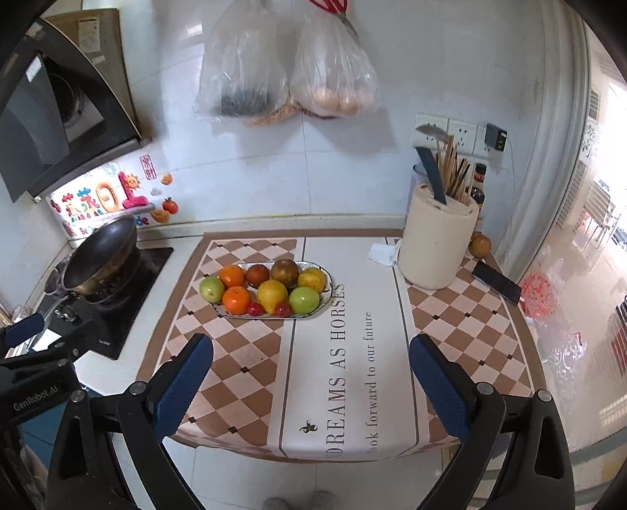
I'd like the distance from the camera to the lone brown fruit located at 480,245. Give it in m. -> 0.560 m
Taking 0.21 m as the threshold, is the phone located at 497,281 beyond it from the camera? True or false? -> true
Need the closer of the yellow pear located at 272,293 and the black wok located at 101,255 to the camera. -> the yellow pear
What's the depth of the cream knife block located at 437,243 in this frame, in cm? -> 44.0 cm
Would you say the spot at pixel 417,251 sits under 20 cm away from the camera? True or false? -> false
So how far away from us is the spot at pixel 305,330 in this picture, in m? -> 0.470 m
